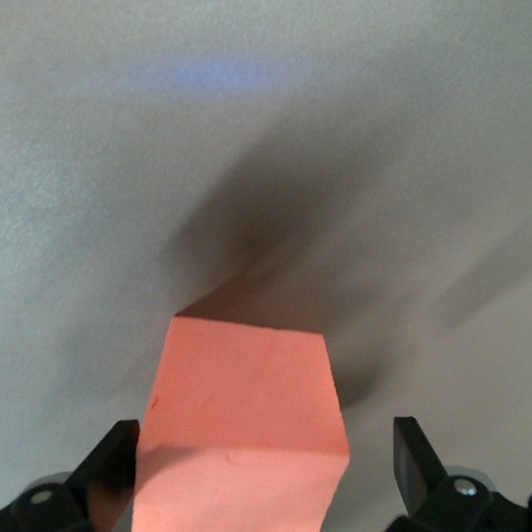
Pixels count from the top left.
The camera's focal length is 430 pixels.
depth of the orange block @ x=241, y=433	12.1 cm
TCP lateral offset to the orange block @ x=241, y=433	left: 0.6 cm
